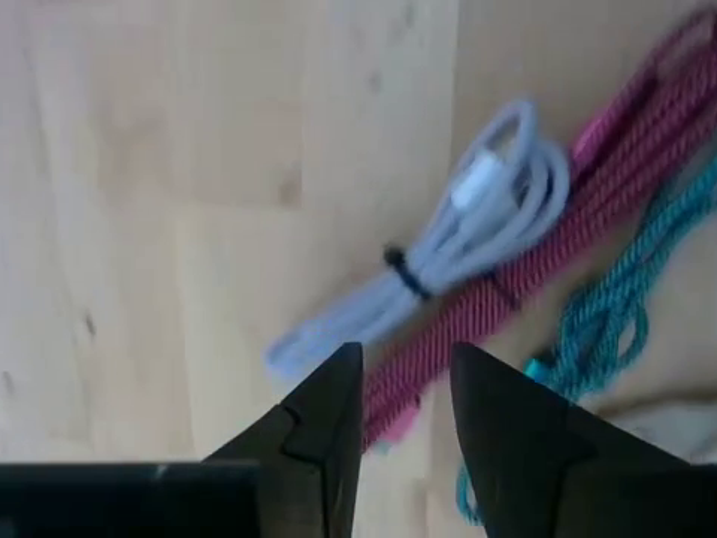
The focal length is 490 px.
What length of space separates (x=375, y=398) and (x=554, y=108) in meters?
0.10

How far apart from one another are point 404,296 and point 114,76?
0.12m

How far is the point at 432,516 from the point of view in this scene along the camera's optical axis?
0.614 feet

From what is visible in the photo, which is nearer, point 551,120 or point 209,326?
point 551,120

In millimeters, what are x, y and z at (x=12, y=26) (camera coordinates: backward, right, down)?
(-164, -118, -83)

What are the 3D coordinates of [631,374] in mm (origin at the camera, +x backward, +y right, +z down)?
(-157, 90, 35)

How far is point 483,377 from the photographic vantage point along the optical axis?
0.282 feet

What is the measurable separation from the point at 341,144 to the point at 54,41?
10.4cm

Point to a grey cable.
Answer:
[453, 238]

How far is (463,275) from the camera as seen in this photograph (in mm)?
145

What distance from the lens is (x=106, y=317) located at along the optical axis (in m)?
0.19

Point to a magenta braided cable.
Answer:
(580, 224)

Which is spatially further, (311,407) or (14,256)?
(14,256)

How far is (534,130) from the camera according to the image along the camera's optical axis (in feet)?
0.43

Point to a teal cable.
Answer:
(655, 256)

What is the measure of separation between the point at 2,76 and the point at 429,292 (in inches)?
6.57

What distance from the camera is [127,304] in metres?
0.19

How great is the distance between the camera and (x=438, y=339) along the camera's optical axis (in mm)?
152

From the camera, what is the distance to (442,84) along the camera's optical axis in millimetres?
144

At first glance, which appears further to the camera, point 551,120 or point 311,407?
point 551,120
